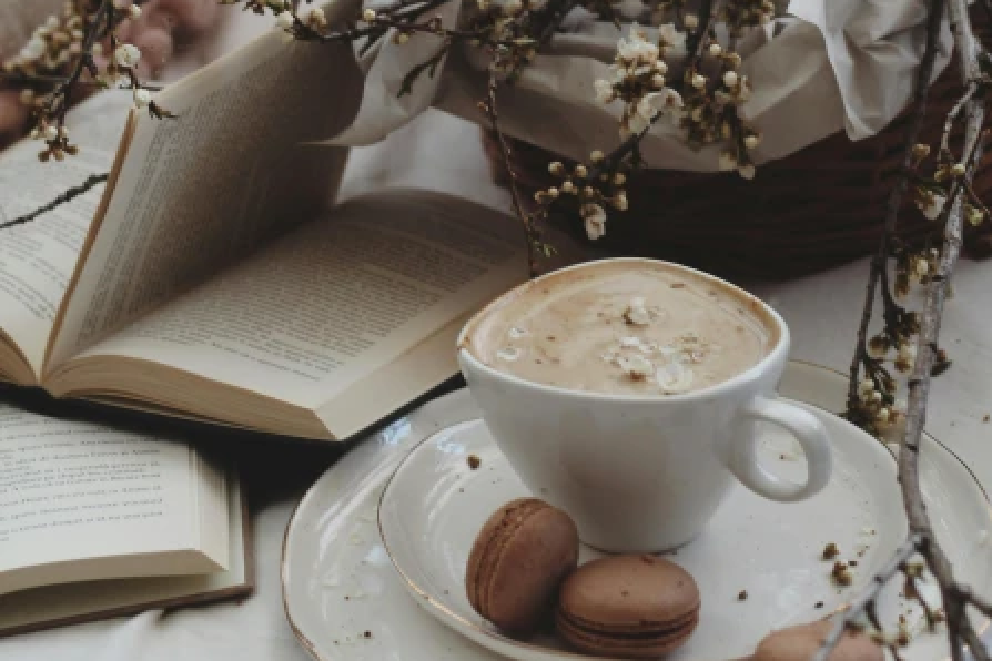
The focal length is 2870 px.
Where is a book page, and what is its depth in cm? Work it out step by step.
Position in the image: (329, 300)
Edges: (72, 389), (520, 234)
Size in the image = sqrt((520 - 72)^2 + (389 - 234)^2) = 474 px
Physical size: about 17.1 cm
Distance from the camera = focal length * physical size / size in the image = 2870 * 17.1 / 474 = 103.5 cm
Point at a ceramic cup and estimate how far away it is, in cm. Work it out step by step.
Position in the image: (646, 442)
Edges: (496, 438), (828, 446)
Size in the image = sqrt((828 - 496)^2 + (446 - 438)^2) = 332 px
Physical size: about 10.1 cm
Distance from the camera = focal length * physical size / size in the image = 2870 * 10.1 / 332 = 87.3 cm
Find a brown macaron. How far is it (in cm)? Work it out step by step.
Position in the image: (626, 606)
Edges: (555, 613), (697, 602)
Size in the image = sqrt((697 - 555)^2 + (613 - 602)^2) = 142 px
Physical size: about 4.2 cm
Distance from the camera = focal length * physical size / size in the image = 2870 * 4.2 / 142 = 84.9 cm
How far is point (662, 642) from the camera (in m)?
0.856
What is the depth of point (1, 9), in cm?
118.2
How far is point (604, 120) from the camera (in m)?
1.004
